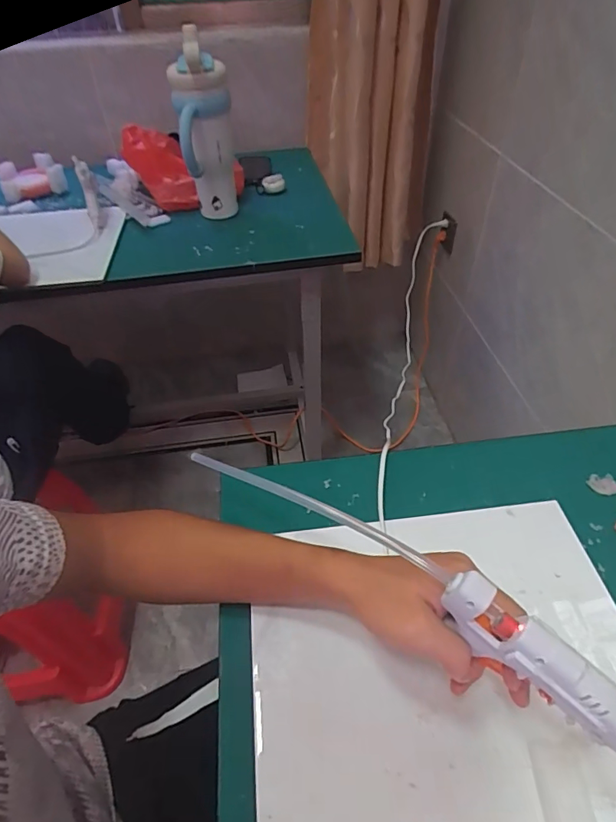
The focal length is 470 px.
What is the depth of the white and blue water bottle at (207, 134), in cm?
82.4
